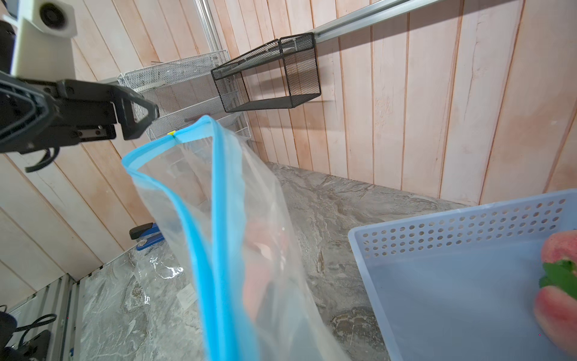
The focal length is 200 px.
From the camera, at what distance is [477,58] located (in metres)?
0.333

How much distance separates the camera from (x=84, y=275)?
65.5cm

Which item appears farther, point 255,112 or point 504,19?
point 255,112

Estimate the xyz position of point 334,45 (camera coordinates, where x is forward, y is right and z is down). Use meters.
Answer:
(0.487, 0.140, -0.298)

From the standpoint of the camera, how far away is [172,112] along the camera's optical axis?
2.177ft

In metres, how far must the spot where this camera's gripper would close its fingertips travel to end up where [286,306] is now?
0.087

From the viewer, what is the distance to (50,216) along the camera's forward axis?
58.5 cm

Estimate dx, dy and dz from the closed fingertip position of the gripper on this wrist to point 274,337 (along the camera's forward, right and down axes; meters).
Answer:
(0.055, -0.003, 0.060)

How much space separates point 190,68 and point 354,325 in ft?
2.504

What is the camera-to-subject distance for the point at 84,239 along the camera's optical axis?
0.643 m

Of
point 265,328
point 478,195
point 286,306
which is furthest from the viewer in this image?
point 478,195

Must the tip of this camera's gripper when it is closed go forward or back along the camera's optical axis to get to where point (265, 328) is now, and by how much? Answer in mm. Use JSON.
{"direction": "back", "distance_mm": 28}

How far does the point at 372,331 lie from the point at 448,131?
0.376 m

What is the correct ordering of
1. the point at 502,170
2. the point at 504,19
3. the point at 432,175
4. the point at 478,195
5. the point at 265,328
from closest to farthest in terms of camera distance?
1. the point at 265,328
2. the point at 504,19
3. the point at 502,170
4. the point at 478,195
5. the point at 432,175

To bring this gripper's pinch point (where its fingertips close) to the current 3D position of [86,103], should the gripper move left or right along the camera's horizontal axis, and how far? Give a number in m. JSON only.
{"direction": "left", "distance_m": 0.203}

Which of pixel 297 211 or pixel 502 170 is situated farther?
pixel 297 211

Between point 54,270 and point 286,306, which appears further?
point 54,270

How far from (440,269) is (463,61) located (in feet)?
1.085

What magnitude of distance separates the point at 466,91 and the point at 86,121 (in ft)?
1.861

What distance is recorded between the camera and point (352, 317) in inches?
12.26

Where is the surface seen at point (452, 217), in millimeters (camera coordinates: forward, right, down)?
(318, 278, 58)

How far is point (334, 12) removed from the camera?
1.483 feet

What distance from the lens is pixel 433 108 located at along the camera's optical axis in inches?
15.92

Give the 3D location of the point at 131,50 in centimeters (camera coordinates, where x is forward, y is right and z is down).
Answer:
(63.7, -46.0, -37.5)

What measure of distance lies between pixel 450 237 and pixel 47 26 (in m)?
0.570

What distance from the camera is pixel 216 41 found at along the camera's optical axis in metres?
0.760

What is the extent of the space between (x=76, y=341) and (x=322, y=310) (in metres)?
0.506
